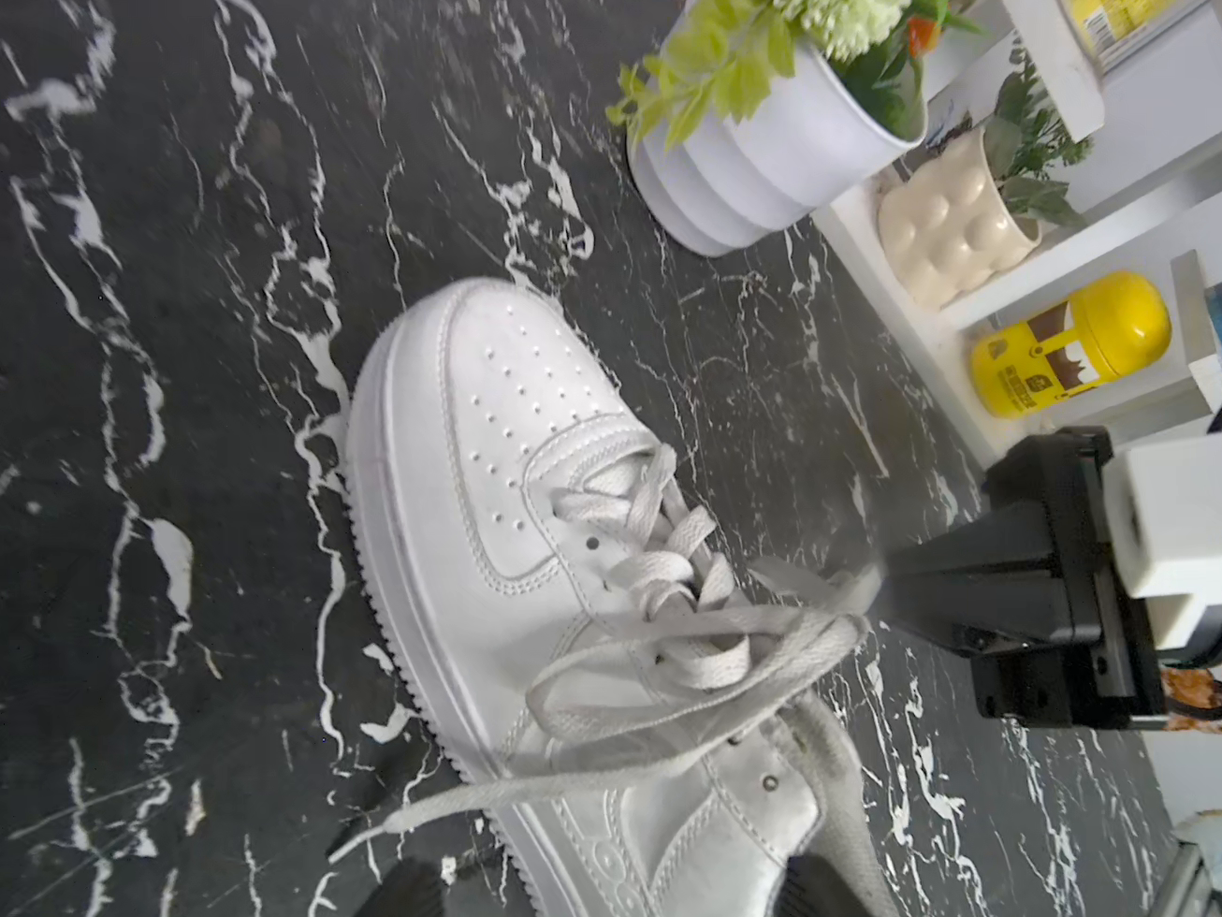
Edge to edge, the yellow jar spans 6.5 centimetres.
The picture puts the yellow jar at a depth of 46.4 centimetres.
